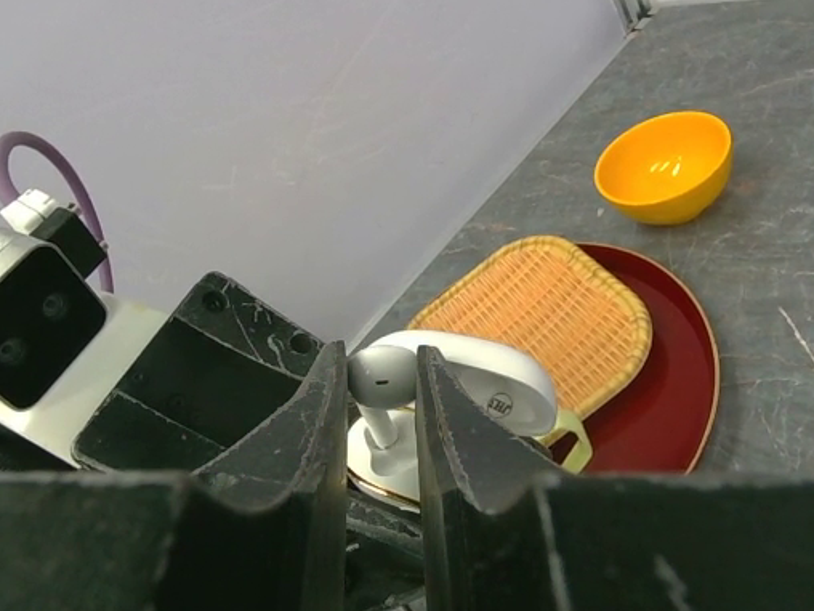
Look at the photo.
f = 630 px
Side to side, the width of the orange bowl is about 11.0 centimeters.
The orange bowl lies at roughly 55.7 centimeters from the camera.
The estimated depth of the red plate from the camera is 43.5 centimeters.
